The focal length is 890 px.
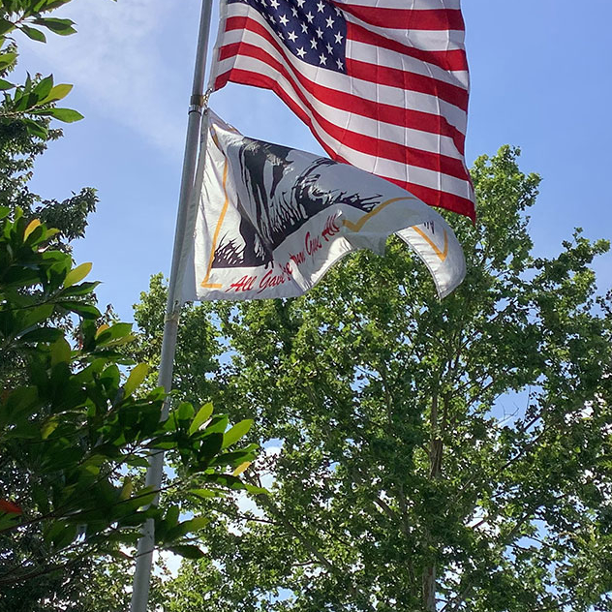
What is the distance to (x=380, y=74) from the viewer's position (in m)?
8.69

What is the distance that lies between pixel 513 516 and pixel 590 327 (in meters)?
3.99

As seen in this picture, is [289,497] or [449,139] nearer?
[449,139]

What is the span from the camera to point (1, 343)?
3013 millimetres

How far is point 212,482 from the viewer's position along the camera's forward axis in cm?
313

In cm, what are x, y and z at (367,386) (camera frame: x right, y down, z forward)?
(125, 163, 1794)

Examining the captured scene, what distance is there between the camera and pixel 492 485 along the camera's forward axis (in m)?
17.4

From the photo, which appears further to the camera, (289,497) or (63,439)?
(289,497)

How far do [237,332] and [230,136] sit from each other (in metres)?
11.4

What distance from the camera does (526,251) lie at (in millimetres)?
18359

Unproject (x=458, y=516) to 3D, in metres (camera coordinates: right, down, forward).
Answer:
(2.63, 3.62, 15.19)

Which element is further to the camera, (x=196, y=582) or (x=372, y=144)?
(x=196, y=582)

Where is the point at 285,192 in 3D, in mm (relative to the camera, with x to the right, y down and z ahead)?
(-164, -907, 7148)

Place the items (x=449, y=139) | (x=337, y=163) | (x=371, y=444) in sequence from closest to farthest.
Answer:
(x=337, y=163) < (x=449, y=139) < (x=371, y=444)

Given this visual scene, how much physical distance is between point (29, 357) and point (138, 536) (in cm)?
70

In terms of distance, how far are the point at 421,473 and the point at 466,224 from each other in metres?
5.10

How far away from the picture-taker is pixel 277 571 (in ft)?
55.0

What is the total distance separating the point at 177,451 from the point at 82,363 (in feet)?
1.77

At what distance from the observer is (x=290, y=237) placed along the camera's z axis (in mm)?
7073

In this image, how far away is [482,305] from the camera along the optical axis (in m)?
18.2

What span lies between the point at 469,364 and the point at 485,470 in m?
2.34

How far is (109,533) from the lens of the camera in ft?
9.61

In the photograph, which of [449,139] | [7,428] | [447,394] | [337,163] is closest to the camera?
[7,428]
